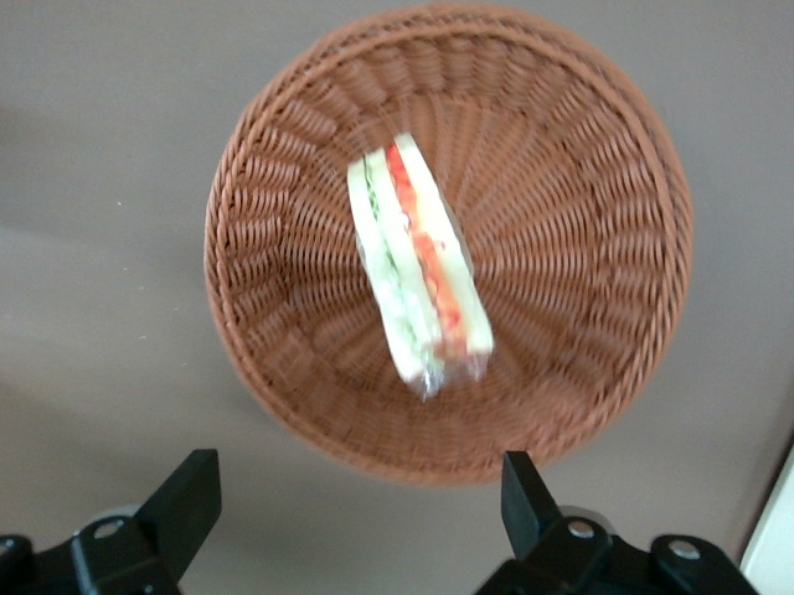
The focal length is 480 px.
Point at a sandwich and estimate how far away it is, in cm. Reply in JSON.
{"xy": [416, 260], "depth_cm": 23.7}
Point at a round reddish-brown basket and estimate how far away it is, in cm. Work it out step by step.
Pixel: (249, 211)
Edges: (205, 244), (690, 244)
Size in the image = 690 - 205 = 485 px
Physical size ≈ 28.7 cm
Distance from the camera = focal length * physical size / size in the image = 480 * 28.7 / 485 = 28.4 cm
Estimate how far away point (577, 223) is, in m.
0.319
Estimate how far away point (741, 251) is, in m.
0.334
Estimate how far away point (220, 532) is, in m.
0.401
